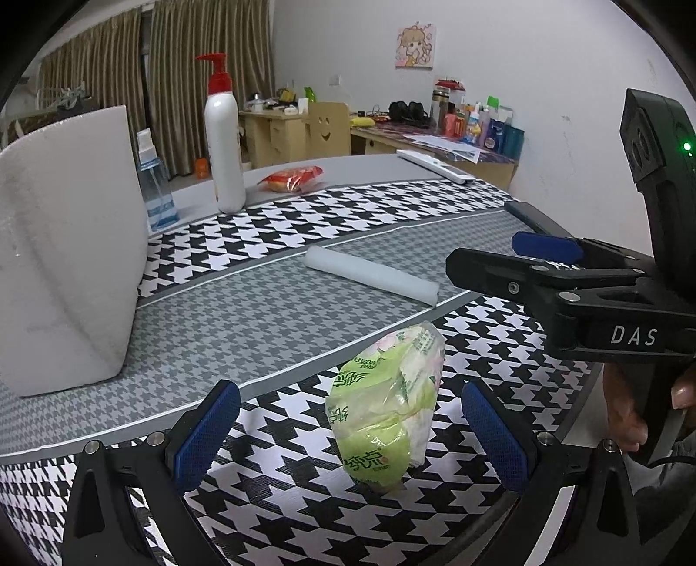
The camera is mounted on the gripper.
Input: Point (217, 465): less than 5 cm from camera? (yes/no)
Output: no
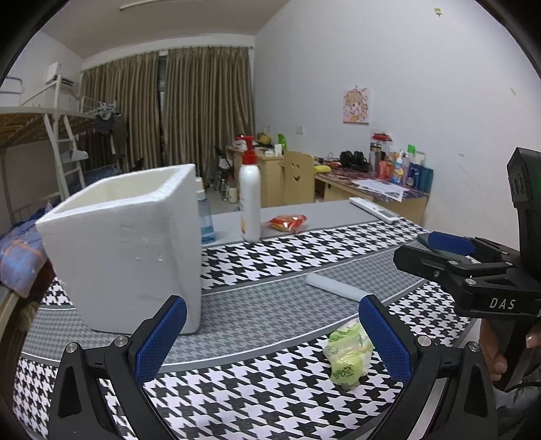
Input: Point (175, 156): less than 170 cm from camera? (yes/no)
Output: no
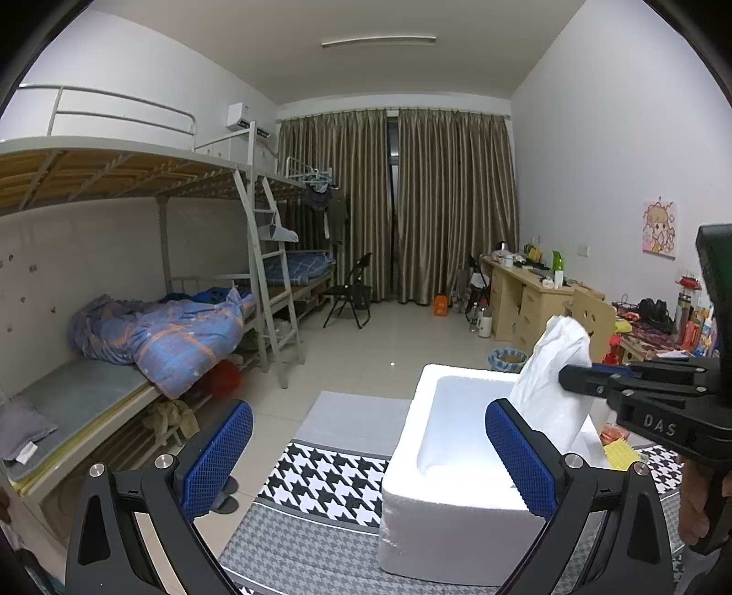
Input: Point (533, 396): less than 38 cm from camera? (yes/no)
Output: yes
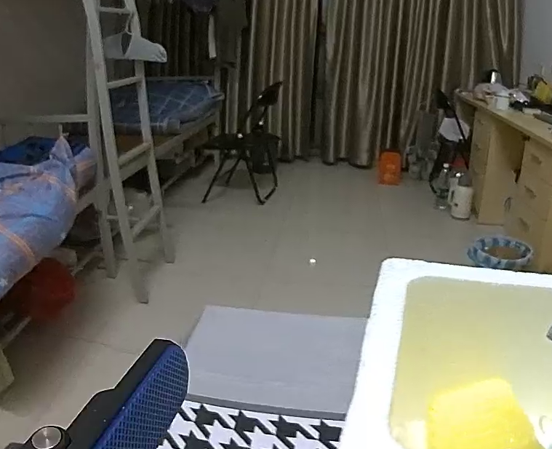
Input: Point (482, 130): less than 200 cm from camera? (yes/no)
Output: no
